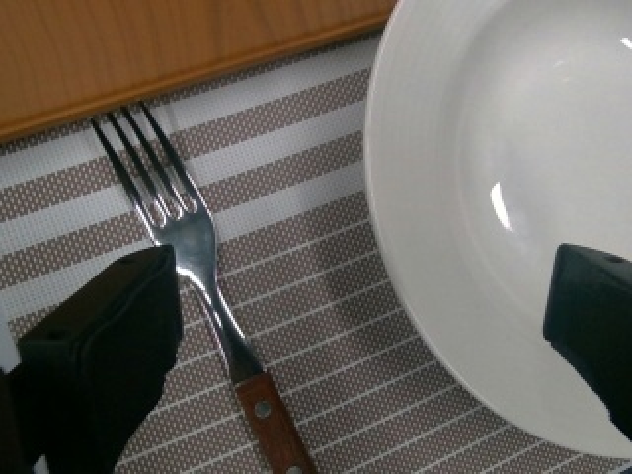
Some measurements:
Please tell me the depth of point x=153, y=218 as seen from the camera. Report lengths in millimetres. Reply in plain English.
From the viewpoint of this photo, point x=153, y=218 is 161 millimetres away.
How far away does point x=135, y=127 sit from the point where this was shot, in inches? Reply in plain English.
The range from the camera to point x=135, y=127 is 6.3 inches.
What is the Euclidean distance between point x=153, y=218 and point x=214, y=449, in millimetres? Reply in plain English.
The direct distance between point x=153, y=218 and point x=214, y=449 works out to 91 millimetres.
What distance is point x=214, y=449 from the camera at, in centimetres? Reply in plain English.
From the viewpoint of this photo, point x=214, y=449 is 16.4 centimetres away.
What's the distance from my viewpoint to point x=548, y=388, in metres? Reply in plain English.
Relative to the camera, point x=548, y=388 sits at a depth of 0.152 metres.
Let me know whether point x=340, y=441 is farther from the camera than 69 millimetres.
yes
